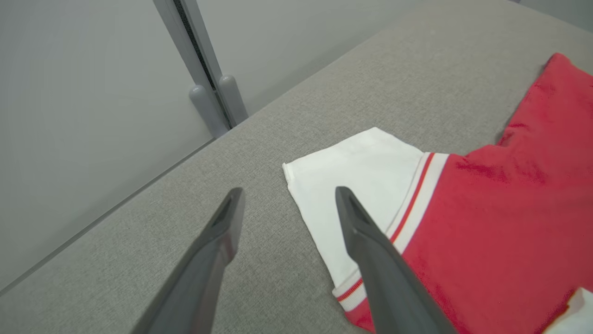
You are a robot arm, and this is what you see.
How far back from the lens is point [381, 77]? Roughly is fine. The camera is 29 cm from point [381, 77].
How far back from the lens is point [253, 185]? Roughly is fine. The camera is 23 cm from point [253, 185].
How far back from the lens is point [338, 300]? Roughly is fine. The camera is 17 cm from point [338, 300].
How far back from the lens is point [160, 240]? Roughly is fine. The camera is 20 cm from point [160, 240].
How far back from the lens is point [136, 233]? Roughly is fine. The camera is 21 cm from point [136, 233].
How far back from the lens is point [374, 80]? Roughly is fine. The camera is 29 cm from point [374, 80].
